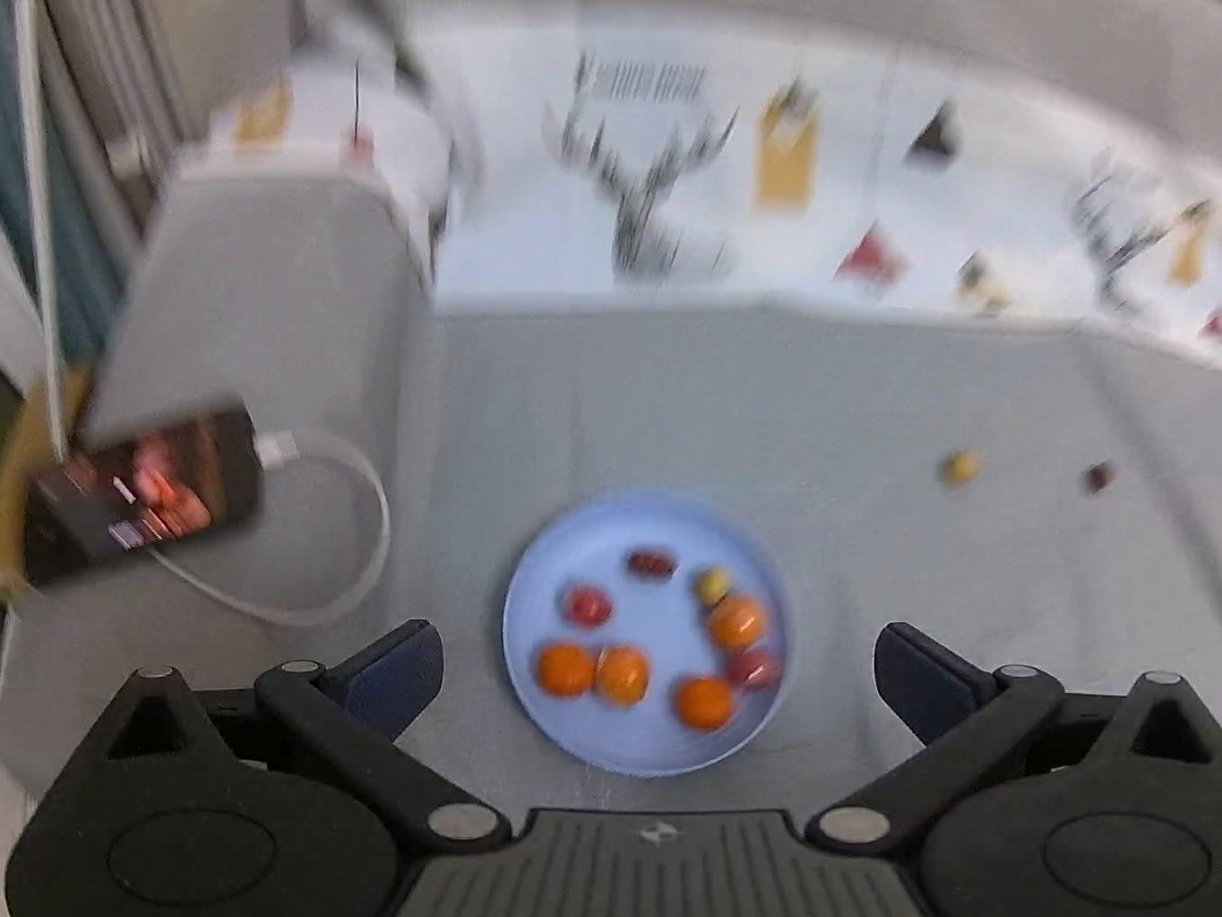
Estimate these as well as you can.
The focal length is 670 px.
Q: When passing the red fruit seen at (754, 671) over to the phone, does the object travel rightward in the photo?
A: No
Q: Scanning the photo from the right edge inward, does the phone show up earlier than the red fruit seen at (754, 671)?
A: No
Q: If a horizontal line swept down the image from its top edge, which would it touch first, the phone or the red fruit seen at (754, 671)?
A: The phone
